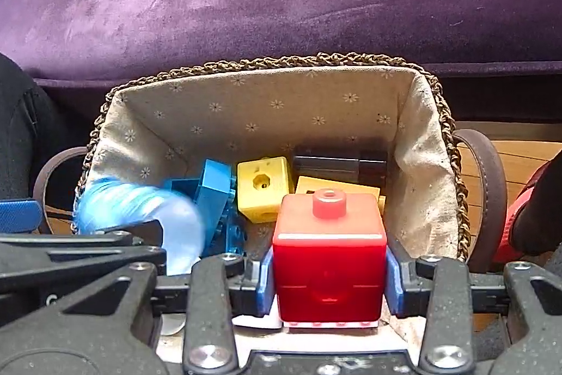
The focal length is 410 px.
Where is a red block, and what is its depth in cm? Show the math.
Location: (329, 261)
Opposite edges: (273, 258), (385, 257)
Size in the image = sqrt((385 - 273)^2 + (258 - 257)^2) = 112 px
True size: about 3.1 cm
Distance from the camera = focal length * true size / size in the image = 410 * 3.1 / 112 = 11.3 cm
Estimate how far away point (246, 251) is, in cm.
28.7
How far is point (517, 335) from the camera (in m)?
0.067
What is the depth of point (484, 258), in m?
0.184
